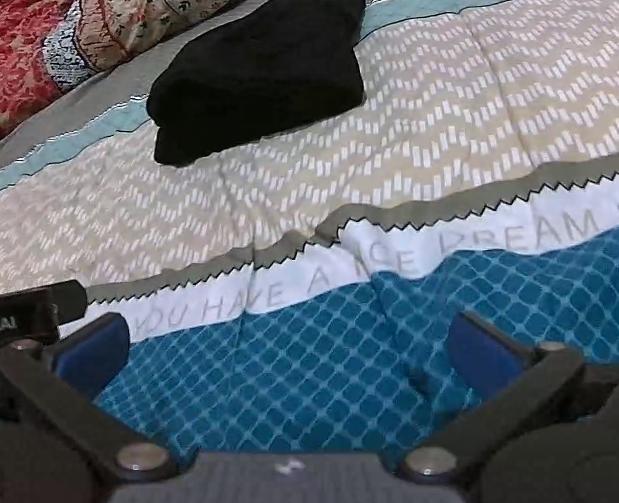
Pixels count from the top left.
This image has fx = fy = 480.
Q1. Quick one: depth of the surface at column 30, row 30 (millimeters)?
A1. Roughly 878 millimeters.

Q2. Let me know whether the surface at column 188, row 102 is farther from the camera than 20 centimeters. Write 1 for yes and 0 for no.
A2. 1

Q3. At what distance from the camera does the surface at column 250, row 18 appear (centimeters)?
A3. That's 46.6 centimeters.

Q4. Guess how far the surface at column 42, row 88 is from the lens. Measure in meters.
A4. Roughly 0.745 meters from the viewpoint.

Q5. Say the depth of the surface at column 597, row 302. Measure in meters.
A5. Its depth is about 0.194 meters.

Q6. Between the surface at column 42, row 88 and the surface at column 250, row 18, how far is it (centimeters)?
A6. About 50.3 centimeters.

